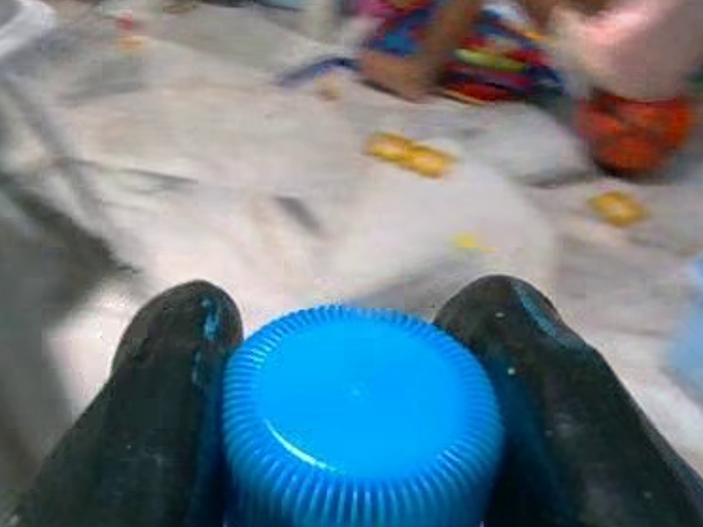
**Range to the surface at (218, 348)?
A: 127 mm
B: 78 mm
C: 48 mm
D: 206 mm**
B: 78 mm

**How far away does the surface at (598, 19) sit from the point where this was shot?
A: 676 mm
B: 1159 mm
C: 394 mm
D: 1987 mm**
B: 1159 mm

**Tell me the distance from the viewpoint to the surface at (159, 412).
A: 252 mm
B: 65 mm
C: 161 mm
D: 102 mm**
B: 65 mm

**So how far away from us is the surface at (27, 63) in this picture?
A: 1370 mm
B: 789 mm
C: 2379 mm**
B: 789 mm

